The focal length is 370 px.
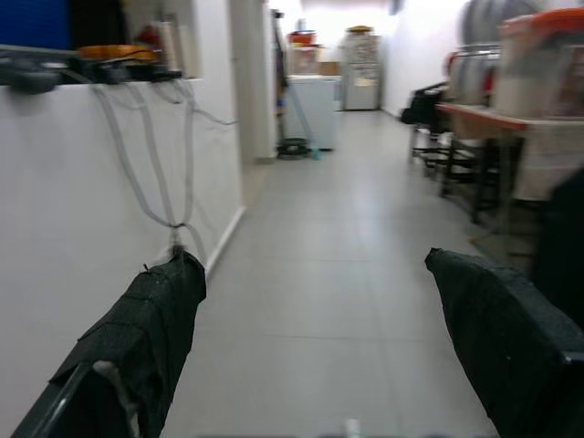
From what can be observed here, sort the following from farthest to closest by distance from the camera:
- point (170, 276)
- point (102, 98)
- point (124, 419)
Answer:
point (102, 98), point (170, 276), point (124, 419)

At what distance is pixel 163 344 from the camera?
0.251ft

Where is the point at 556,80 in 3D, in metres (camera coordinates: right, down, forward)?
(0.709, -0.372, 1.008)

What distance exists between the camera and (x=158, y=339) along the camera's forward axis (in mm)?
74

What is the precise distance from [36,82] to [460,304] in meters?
0.698

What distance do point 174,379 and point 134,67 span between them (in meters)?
1.075

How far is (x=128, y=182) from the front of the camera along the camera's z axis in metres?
0.922

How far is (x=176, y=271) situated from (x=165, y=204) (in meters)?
1.105

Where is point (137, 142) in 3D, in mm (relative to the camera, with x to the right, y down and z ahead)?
(-403, -193, 954)

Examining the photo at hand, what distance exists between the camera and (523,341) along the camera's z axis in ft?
0.225

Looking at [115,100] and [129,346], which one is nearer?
[129,346]

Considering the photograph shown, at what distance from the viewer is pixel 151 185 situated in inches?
40.90

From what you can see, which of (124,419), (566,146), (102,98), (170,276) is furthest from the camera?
(566,146)

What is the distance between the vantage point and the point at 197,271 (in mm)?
102

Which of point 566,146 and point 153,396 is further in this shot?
point 566,146

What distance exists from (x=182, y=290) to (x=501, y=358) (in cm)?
7.0

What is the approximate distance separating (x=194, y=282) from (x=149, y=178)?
1.001 metres

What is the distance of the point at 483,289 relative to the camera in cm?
8.1

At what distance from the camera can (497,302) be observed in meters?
0.076

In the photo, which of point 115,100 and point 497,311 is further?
point 115,100

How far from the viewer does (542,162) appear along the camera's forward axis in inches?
41.11

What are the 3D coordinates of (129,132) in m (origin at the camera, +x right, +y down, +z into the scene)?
(-0.406, -0.210, 0.915)

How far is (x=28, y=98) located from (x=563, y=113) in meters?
1.256
